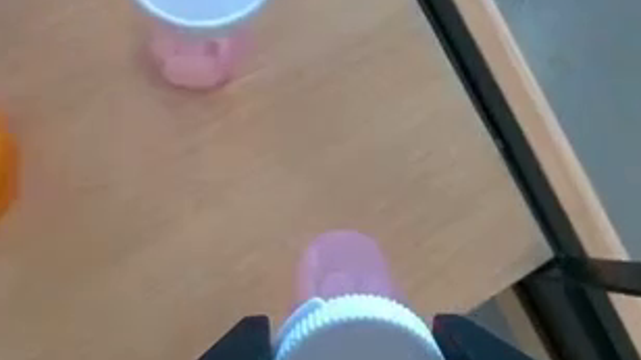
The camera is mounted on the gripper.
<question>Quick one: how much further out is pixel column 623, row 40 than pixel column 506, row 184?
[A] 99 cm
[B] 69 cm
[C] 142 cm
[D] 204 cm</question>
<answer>[A] 99 cm</answer>
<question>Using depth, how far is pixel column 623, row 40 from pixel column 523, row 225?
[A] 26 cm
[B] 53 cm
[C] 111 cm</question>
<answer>[C] 111 cm</answer>
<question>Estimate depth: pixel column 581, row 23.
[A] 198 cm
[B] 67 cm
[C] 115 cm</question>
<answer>[C] 115 cm</answer>
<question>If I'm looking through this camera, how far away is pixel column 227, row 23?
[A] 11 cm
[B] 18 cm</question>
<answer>[A] 11 cm</answer>
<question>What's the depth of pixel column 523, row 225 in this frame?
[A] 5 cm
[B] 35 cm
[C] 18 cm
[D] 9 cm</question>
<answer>[C] 18 cm</answer>
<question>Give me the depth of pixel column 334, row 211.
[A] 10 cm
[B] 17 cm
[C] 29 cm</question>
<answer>[B] 17 cm</answer>
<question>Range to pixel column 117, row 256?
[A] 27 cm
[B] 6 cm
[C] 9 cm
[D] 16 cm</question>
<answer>[D] 16 cm</answer>
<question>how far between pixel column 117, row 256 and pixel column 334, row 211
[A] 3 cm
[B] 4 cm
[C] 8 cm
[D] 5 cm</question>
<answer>[D] 5 cm</answer>
